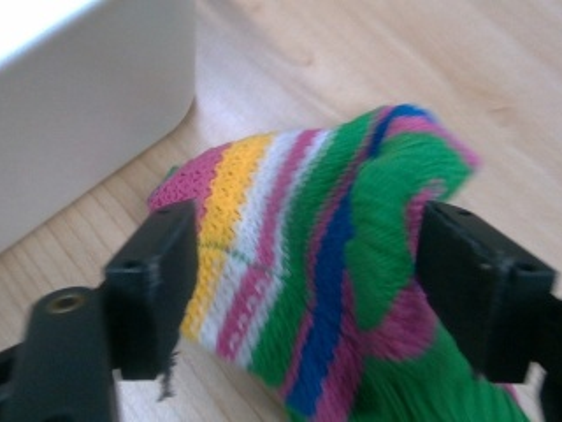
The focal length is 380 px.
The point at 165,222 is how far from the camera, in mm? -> 84 mm
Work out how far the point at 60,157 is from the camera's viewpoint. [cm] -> 12.4 cm
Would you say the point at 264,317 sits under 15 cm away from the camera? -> yes
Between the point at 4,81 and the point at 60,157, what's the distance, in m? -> 0.042 m
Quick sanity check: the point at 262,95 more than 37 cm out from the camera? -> no
